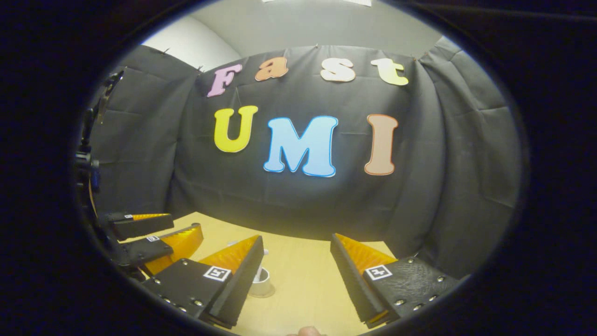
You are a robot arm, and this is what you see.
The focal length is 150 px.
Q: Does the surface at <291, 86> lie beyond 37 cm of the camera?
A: Yep.
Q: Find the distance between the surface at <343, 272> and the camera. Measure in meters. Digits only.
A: 0.092
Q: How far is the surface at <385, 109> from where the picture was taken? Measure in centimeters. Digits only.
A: 58.2
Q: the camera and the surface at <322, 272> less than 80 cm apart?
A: Yep.
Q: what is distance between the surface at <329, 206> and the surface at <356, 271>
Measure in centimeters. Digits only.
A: 59.9
